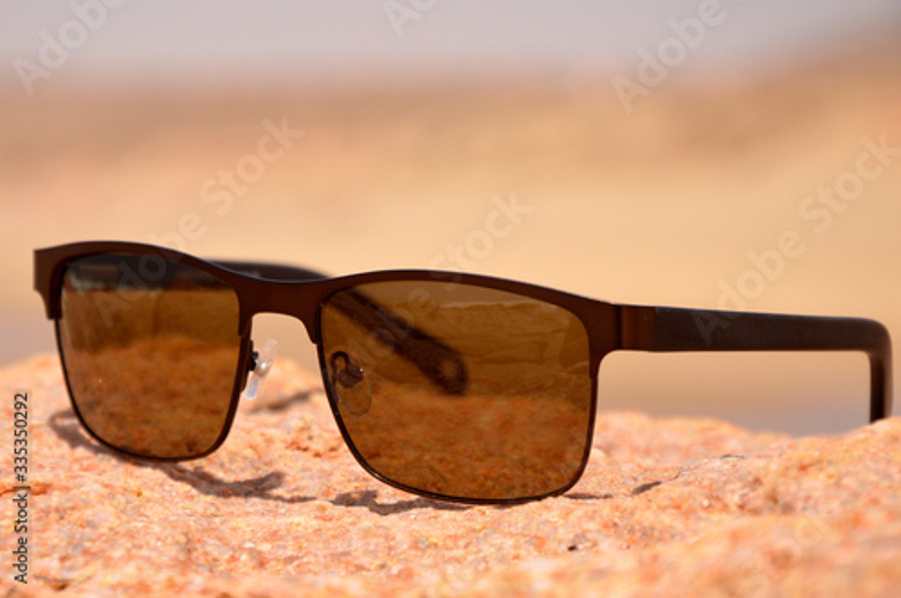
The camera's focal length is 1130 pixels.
Q: For my lab report, what is the width of the brown tinted lens located at (x=458, y=386)?
A: around 5.1 cm
Q: For my lab report, what is the width of the nose pad located at (x=350, y=384)?
A: around 0.6 cm
Q: How long is the sunglasses please?
A: around 15.2 cm
Q: What's the camera's distance to the nose bridge?
A: around 21.5 cm
